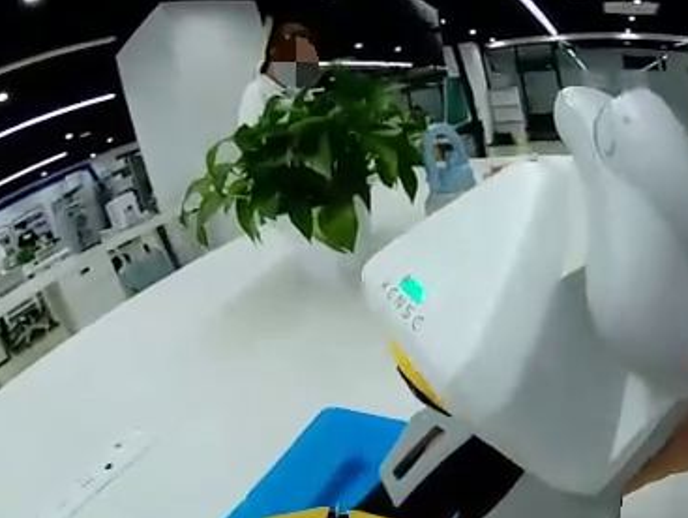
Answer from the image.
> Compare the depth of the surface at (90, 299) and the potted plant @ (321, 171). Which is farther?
surface at (90, 299)
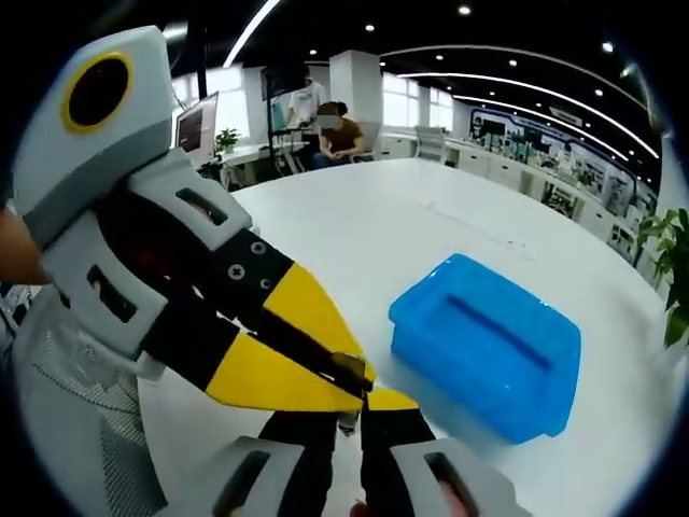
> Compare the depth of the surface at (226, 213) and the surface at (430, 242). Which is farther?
surface at (430, 242)
